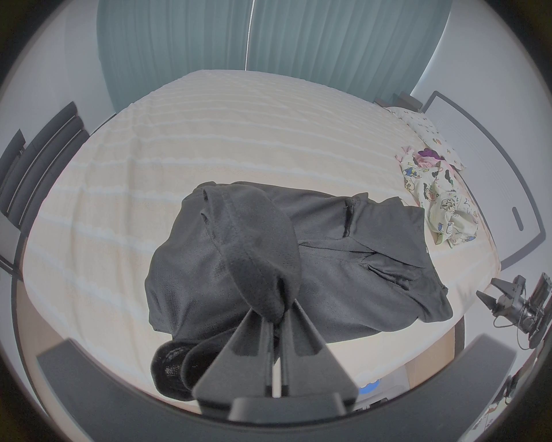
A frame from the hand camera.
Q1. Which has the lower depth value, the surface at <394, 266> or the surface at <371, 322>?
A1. Should be the surface at <371, 322>.

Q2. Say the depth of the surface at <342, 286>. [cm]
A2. It's about 14.4 centimeters away.

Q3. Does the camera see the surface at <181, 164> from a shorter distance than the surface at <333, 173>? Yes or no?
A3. yes

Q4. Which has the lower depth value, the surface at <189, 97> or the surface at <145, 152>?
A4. The surface at <145, 152> is closer to the camera.

